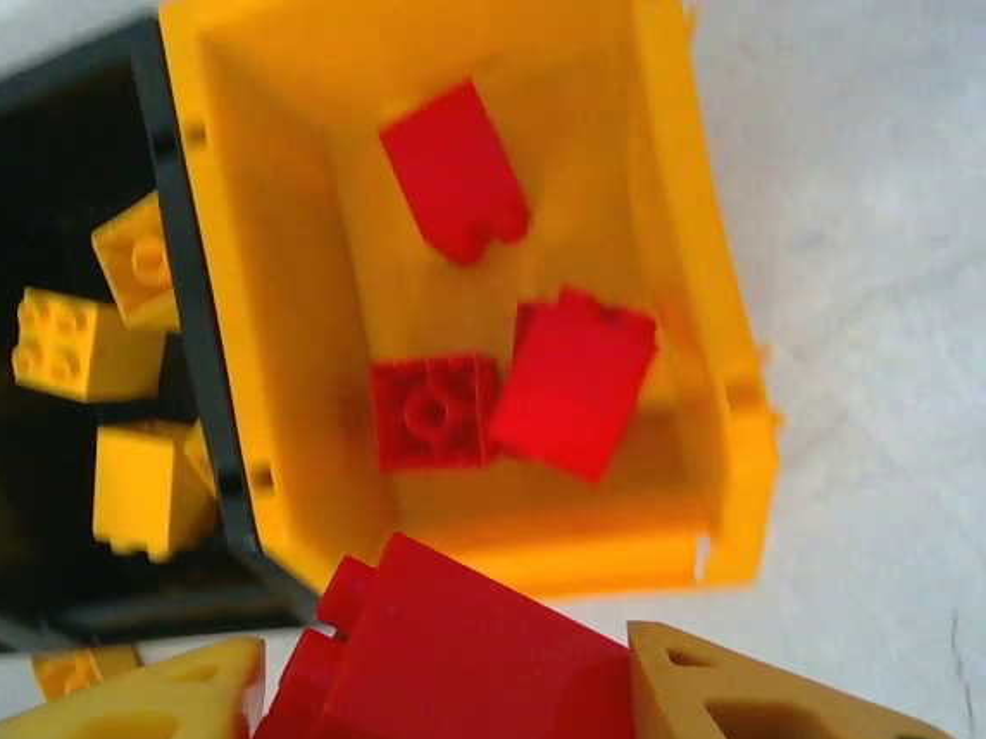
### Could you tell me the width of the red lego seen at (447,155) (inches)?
1.2 inches

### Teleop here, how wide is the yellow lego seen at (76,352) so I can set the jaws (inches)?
1.3 inches

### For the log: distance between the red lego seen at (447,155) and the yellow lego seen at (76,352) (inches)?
5.5 inches

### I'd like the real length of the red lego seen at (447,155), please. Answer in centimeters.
4.5 centimeters

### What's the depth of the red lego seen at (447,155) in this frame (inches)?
7.8 inches

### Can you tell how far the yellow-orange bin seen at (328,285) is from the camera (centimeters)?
21.5 centimeters

